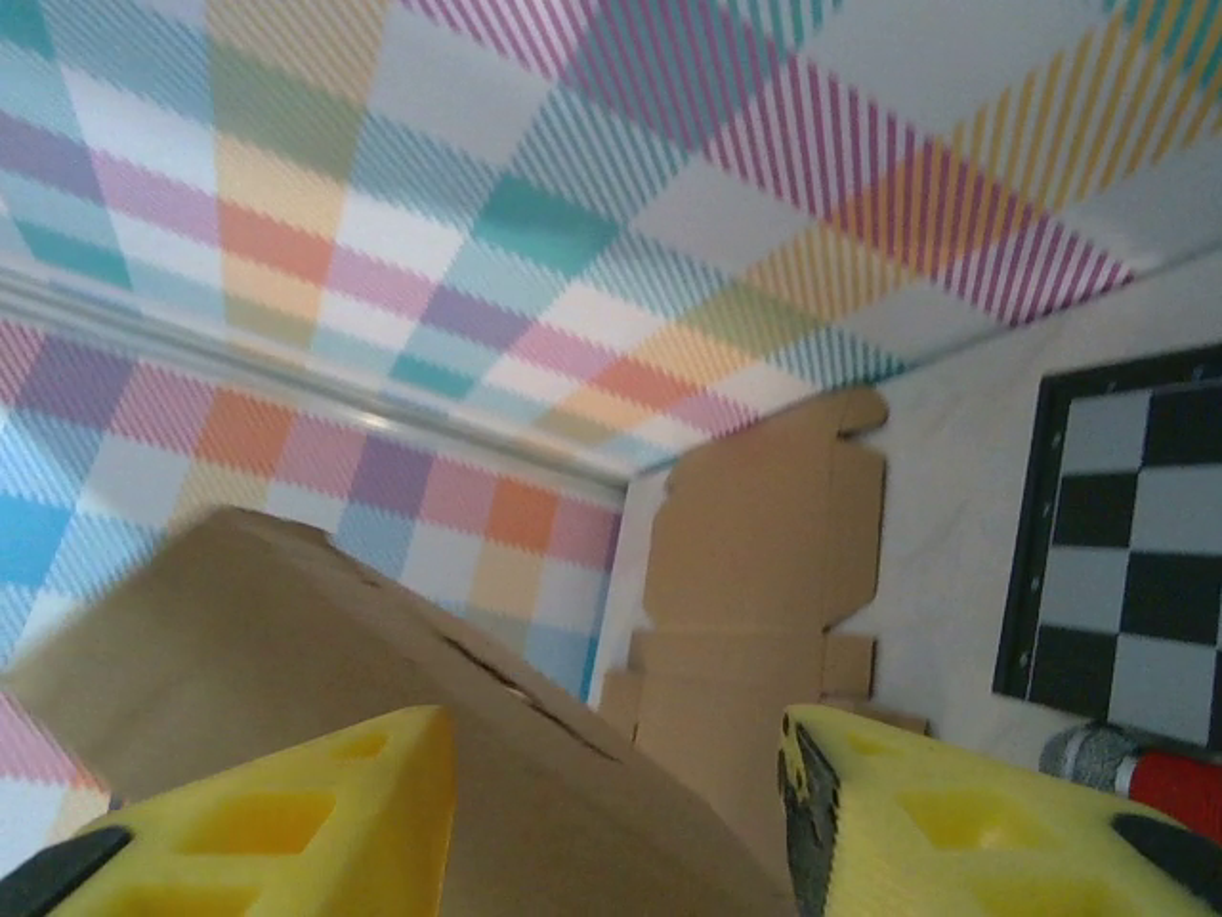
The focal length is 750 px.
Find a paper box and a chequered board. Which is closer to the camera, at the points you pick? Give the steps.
Paper box: pixel (252, 640), depth ≈ 15.1 cm
Chequered board: pixel (1117, 574), depth ≈ 35.2 cm
Compare the depths: 15.1 < 35.2
Closer: paper box
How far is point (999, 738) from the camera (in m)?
0.424
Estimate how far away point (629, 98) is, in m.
0.391
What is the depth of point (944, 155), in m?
0.383
